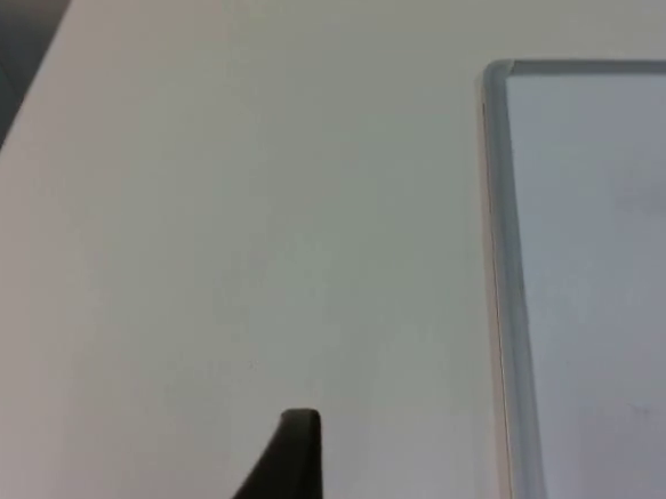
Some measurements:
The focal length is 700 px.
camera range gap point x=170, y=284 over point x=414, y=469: 7.9 cm
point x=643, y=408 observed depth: 39.1 cm
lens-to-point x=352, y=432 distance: 39.1 cm
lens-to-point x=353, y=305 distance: 44.1 cm
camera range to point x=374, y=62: 58.2 cm
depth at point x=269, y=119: 54.7 cm
